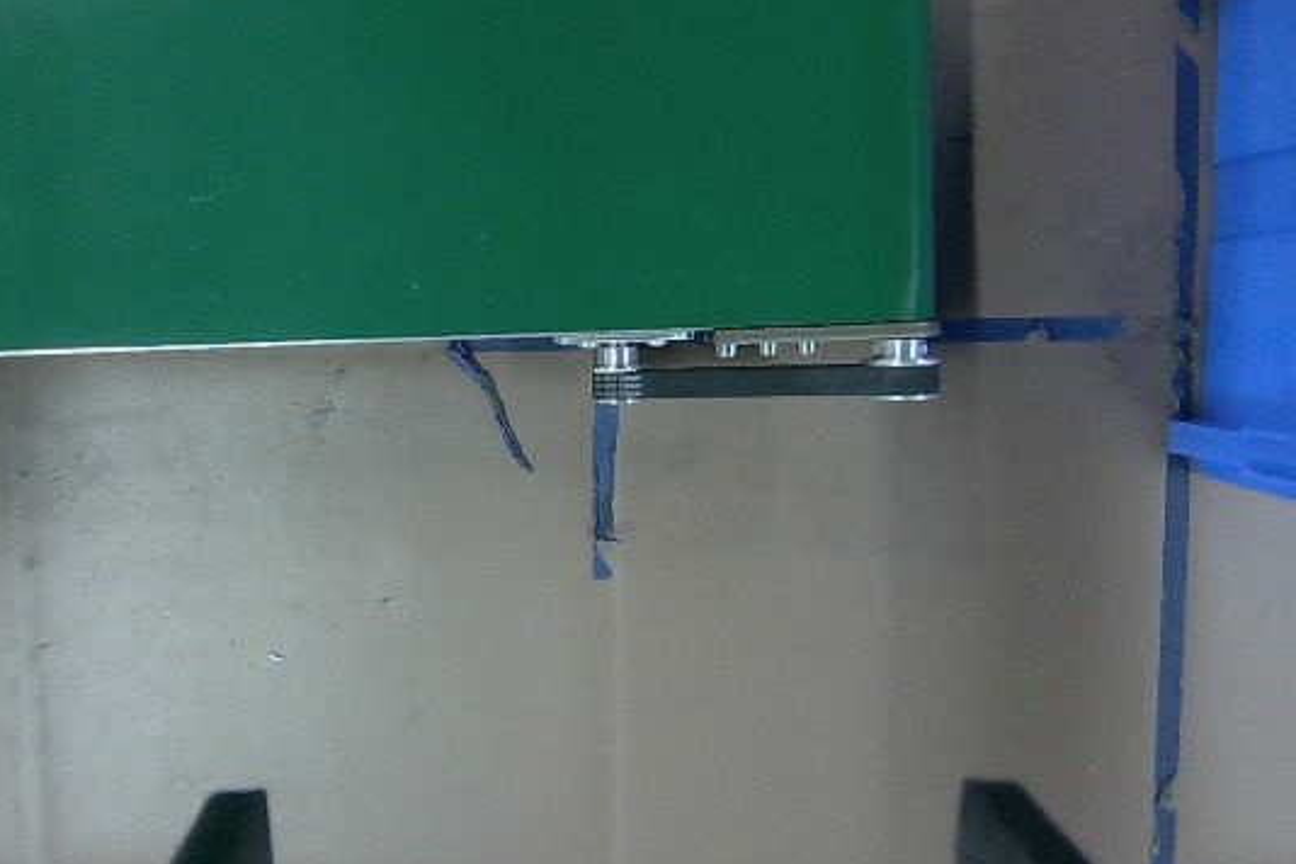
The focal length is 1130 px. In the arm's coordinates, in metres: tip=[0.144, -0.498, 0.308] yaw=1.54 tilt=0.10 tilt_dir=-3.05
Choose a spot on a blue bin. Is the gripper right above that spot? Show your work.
Blue bin: pixel (1238, 435)
Where the gripper would land: (565, 531)
Error right in the image ≈ 0.251 m
Error up in the image ≈ 0.039 m
Image right, in the arm's axes = (cos(yaw), sin(yaw)) = (cos(1.54), sin(1.54)) = (0.031, 1.000)
Image up, in the arm's axes = (-sin(yaw), cos(yaw)) = (-1.000, 0.031)
Move = error right * image right + error up * image up = 0.251 * (0.031, 1.000) + 0.039 * (-1.000, 0.031) = (-0.031, 0.252) m
Goal = tip + move = (0.144, -0.498) + (-0.031, 0.252) = (0.113, -0.246) m
Length of the move = sqrt((-0.031)^2 + 0.252^2) = 0.254 m
Lined up (within 0.02 m)? 0.254 >= 0.02, so no
